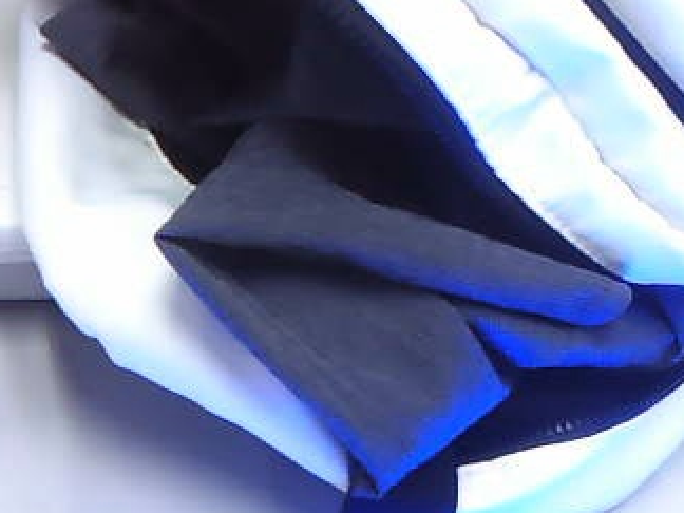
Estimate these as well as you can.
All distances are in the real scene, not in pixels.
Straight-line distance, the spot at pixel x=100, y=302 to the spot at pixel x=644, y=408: 7.5 inches.
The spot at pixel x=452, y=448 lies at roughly 12.0 inches from the camera.
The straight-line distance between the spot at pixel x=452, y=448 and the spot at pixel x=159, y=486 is 3.9 inches.
